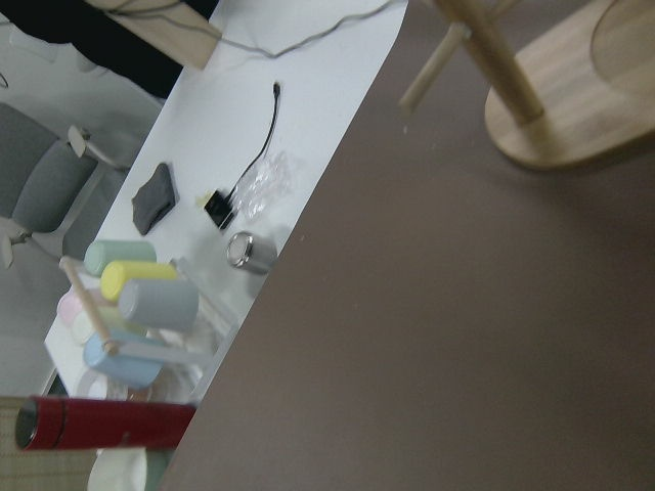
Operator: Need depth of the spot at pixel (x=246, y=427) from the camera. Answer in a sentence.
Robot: It's 49.1cm away.
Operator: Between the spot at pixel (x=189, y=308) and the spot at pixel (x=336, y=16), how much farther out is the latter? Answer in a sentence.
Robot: The spot at pixel (x=336, y=16) sits 12.9cm further back.
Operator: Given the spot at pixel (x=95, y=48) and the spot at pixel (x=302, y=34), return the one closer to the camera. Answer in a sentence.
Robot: The spot at pixel (x=302, y=34) is closer.
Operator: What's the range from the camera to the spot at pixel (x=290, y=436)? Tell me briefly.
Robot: Estimated at 45.3cm.
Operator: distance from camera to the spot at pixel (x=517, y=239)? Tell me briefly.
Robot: Around 37.3cm.
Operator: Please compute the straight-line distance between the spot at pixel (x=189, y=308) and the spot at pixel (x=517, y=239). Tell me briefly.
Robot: Straight line: 45.1cm.
